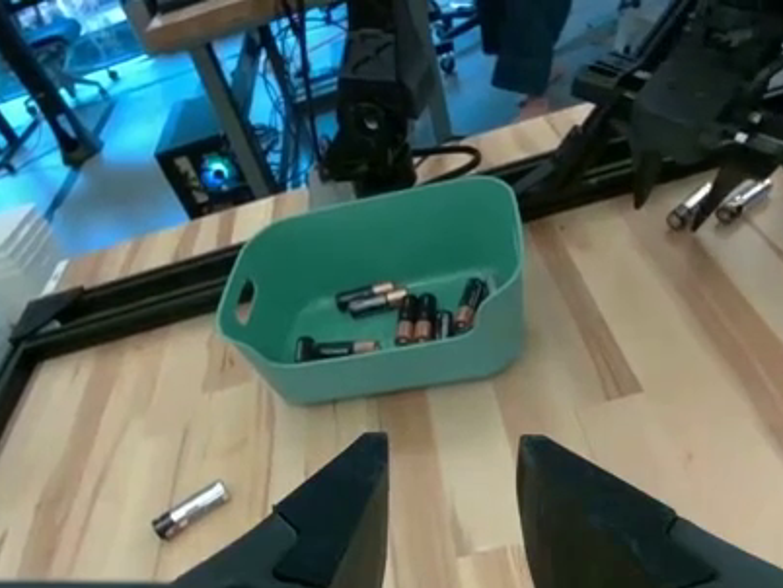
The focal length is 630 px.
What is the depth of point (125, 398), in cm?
51.4
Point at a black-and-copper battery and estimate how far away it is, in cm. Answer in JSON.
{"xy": [211, 497], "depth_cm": 40.2}
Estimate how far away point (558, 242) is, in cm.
51.2
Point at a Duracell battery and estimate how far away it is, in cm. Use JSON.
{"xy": [380, 289], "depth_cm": 50.1}
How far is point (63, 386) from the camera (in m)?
0.548
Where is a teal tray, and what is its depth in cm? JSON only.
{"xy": [423, 236], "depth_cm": 48.7}
